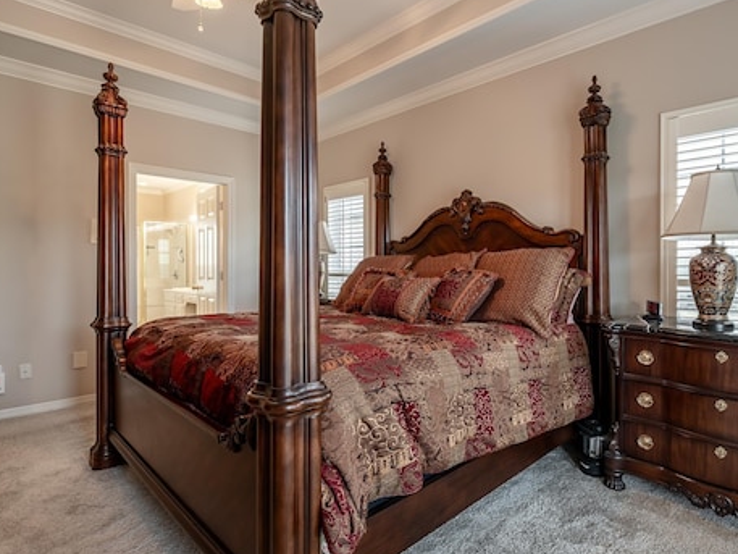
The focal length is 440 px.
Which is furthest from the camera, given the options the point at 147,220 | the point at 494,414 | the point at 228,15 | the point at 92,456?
the point at 147,220

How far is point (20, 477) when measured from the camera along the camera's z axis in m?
2.60

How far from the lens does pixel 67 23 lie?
3.45 meters

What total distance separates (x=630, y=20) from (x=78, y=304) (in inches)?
185

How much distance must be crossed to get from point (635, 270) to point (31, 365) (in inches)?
179

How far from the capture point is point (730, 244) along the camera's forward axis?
218cm

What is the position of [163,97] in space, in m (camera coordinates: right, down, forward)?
(-1.90, -1.70, 4.34)

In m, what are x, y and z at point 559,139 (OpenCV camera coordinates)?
(1.36, -0.97, 2.94)

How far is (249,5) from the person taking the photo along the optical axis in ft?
10.8

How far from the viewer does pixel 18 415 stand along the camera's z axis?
3.72 meters

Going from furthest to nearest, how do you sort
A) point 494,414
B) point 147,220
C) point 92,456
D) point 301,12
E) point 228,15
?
point 147,220, point 228,15, point 92,456, point 494,414, point 301,12

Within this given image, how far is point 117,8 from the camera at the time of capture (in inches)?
134

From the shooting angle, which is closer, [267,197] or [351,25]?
[267,197]

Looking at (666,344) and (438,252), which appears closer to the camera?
(666,344)

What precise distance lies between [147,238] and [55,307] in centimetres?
472

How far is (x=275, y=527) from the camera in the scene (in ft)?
3.81

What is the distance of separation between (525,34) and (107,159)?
274 cm

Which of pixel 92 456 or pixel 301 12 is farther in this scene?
pixel 92 456

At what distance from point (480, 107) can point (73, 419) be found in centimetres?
399

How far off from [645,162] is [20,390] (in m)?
4.85

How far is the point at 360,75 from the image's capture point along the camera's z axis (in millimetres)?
3713

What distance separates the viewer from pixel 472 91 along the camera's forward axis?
3520 mm

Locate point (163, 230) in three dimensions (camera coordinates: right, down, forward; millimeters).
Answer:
(-3503, -824, 8040)
